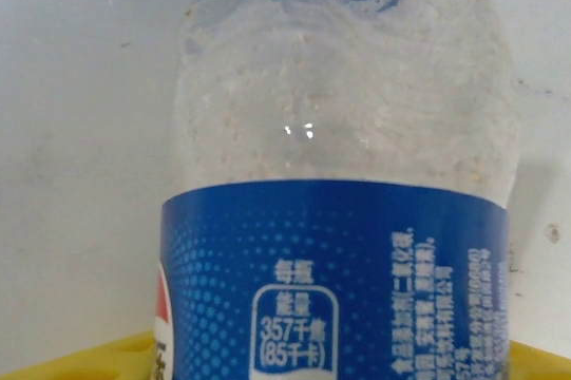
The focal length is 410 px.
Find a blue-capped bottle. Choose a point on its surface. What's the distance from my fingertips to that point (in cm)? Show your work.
Where the fingertips would meet: at (318, 348), depth ≈ 9.5 cm
Blue-capped bottle: at (330, 329), depth ≈ 5.4 cm
Ahead = object depth - fingertip depth = 5.4 - 9.5 = -4.1 cm
Right of the fingertips ≈ 0.1 cm
Down from the fingertips ≈ -1.5 cm
Distance = sqrt(ahead^2 + right^2 + down^2) = sqrt((-4.1)^2 + 0.1^2 + (-1.5)^2) = 4.4 cm
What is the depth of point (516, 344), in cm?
8.2
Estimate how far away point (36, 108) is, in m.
0.096
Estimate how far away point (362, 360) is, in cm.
5.4
